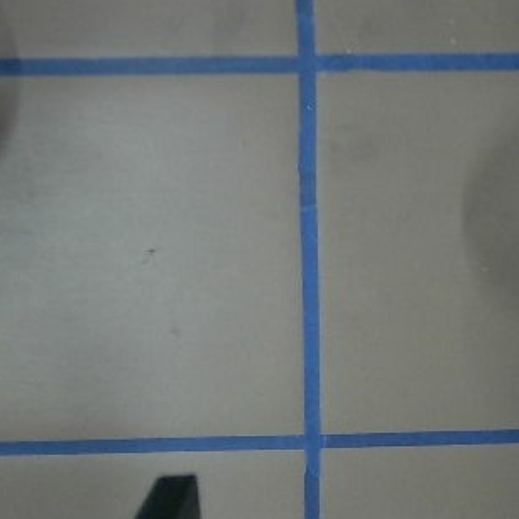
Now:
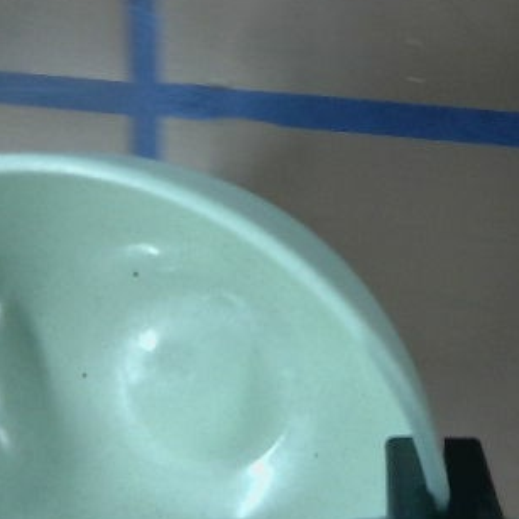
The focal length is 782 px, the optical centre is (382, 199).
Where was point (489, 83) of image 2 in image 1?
[489, 40]
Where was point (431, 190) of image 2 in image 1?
[463, 97]
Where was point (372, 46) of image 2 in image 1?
[429, 26]
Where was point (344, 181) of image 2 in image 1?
[418, 97]
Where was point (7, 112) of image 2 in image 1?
[228, 78]
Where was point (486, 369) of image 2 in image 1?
[497, 187]
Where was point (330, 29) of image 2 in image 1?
[406, 19]
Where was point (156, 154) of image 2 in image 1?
[315, 93]
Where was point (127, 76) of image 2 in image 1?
[297, 53]
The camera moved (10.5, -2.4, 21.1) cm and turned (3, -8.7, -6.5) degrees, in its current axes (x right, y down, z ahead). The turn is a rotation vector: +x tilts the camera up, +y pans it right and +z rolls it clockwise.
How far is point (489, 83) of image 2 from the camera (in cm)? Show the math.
Match in image 1: (489, 40)
Lens distortion: small
With the camera's turn undone = (489, 40) rotated by (-3, 8.7, 6.5) degrees = (627, 98)
Shift in x = 627 − 489 = 138 px
Pixels from centre = 627 − 382 = 245 px
Depth = (focal length × move right − pixels from centre × move ahead) ÷ shift = (782 × 10.5 − 245 × 21.1) ÷ 138 = (8211 − 5169.5) ÷ 138 = 3041.5 ÷ 138 = 22.0 cm
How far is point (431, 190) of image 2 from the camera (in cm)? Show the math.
Match in image 1: (463, 97)
Lens distortion: small
With the camera's turn undone = (463, 97) rotated by (-3, 8.7, 6.5) degrees = (594, 153)
Shift in x = 594 − 431 = 163 px
Pixels from centre = 594 − 382 = 212 px
Depth = (focal length × move right − pixels from centre × move ahead) ÷ shift = (782 × 10.5 − 212 × 21.1) ÷ 163 = (8211 − 4473.2) ÷ 163 = 3737.8 ÷ 163 = 22.9 cm
